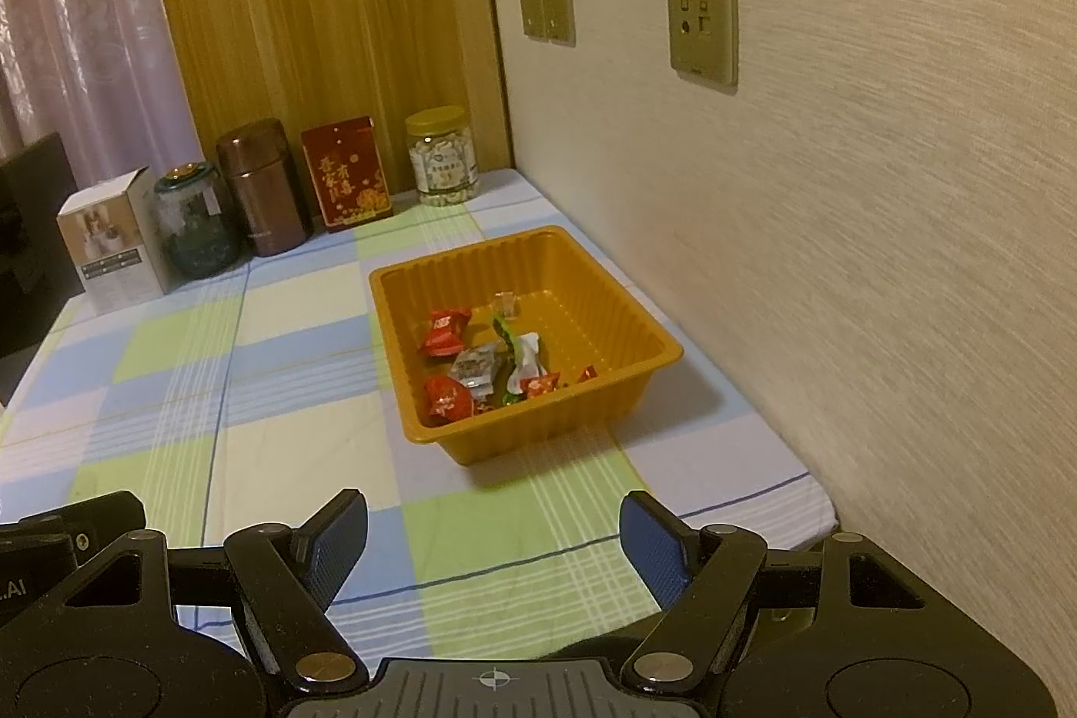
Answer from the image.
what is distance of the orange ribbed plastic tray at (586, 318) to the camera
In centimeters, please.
about 54.8cm
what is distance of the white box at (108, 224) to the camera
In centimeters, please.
about 68.7cm
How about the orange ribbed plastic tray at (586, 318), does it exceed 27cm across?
no
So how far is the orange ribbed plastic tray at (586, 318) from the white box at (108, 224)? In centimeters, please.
about 68.1cm
